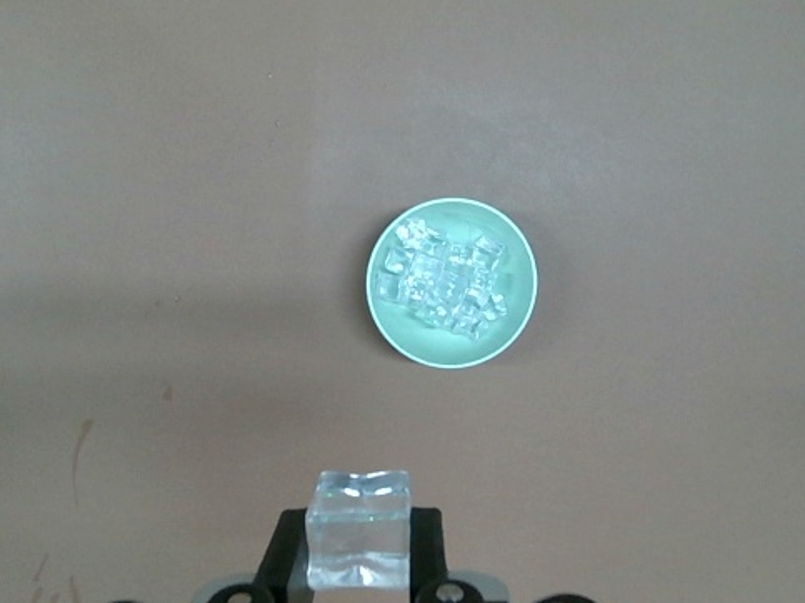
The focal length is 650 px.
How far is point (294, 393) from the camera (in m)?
0.569
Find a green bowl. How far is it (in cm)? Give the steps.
Position in the image: (462, 219)
Edges: (452, 199), (452, 367)
Size in the image = 367 - 199 = 168 px
Real size ≈ 13.7 cm
Distance from the camera = focal length · real size / size in the image = 650 · 13.7 / 168 = 53.0 cm
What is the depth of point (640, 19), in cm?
53.4
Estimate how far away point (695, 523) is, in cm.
60.3
